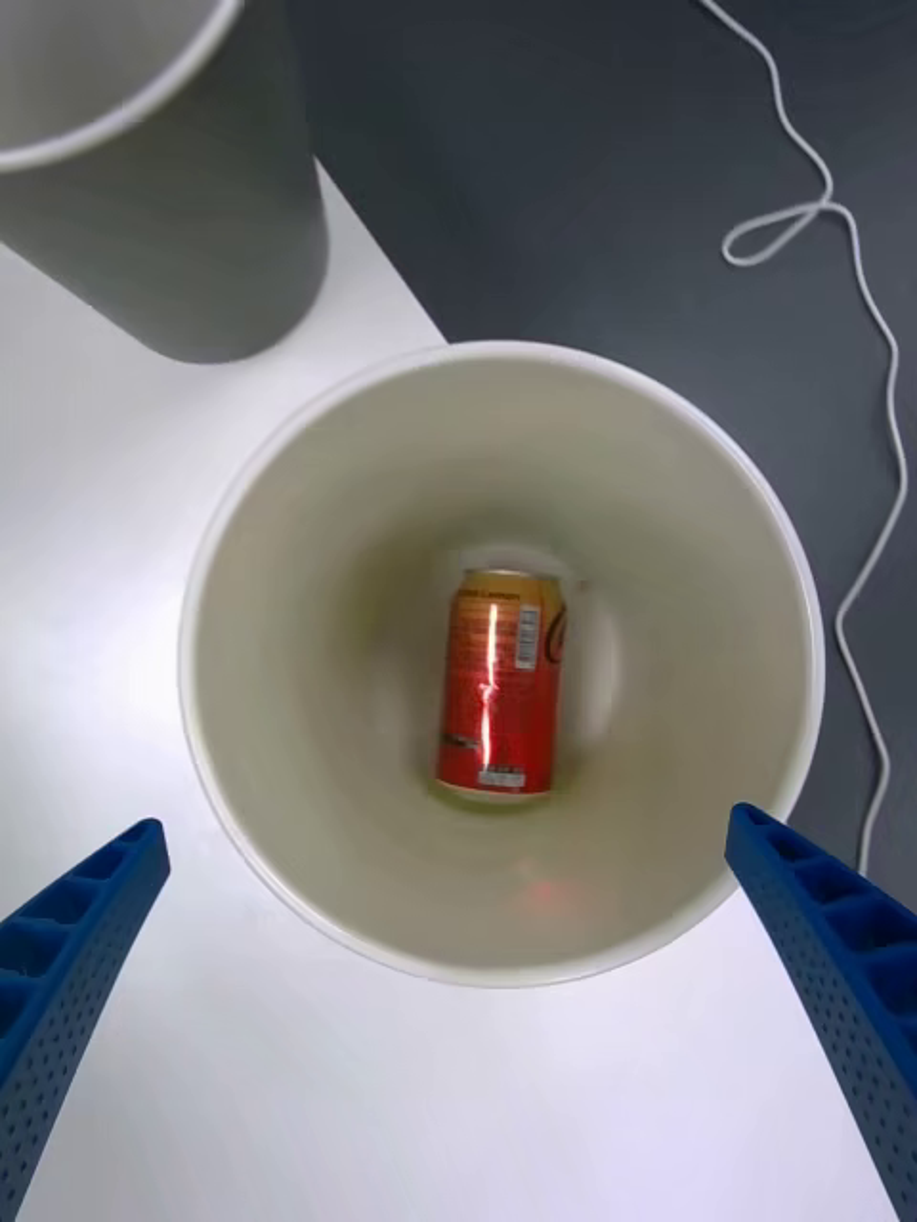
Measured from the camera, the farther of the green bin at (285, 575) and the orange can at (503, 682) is the orange can.
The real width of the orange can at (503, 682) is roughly 60 mm.
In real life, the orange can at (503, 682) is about 116 mm long.
